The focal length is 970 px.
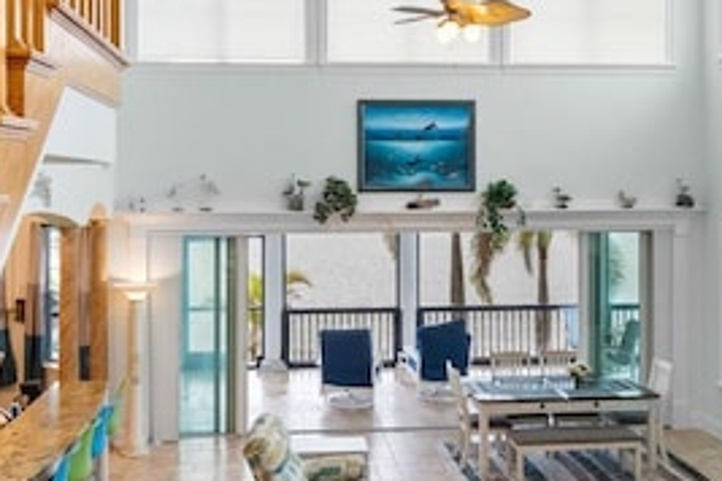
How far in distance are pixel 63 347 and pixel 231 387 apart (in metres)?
1.62

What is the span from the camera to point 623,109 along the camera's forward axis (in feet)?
29.2

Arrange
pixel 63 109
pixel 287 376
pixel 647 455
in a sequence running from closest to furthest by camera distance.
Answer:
1. pixel 63 109
2. pixel 647 455
3. pixel 287 376

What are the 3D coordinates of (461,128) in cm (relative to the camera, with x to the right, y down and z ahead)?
(90, -102, 872)

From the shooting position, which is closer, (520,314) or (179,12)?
(179,12)

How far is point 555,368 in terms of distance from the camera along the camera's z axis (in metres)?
11.4

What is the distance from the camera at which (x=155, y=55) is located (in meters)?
8.57

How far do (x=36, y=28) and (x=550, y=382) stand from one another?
6.55m

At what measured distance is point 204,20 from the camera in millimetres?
8593

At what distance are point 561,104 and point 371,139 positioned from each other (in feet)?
5.83

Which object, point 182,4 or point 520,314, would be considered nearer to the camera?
point 182,4

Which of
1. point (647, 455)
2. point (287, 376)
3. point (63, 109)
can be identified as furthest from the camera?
point (287, 376)

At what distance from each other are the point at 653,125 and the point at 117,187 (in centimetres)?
490

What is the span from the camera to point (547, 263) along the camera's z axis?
46.2 feet

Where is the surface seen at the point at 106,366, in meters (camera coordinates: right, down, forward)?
(-2.14, 1.06, 8.19)

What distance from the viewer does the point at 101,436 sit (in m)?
6.15

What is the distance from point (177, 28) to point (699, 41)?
4.80 m

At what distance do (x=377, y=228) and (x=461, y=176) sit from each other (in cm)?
89

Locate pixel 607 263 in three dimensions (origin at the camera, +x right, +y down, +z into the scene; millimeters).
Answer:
(2701, 251, 10579)

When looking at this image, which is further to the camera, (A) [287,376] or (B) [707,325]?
(A) [287,376]

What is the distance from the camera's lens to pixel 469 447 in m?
8.42

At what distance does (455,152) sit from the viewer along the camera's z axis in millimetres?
8740

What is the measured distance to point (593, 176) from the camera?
888 centimetres
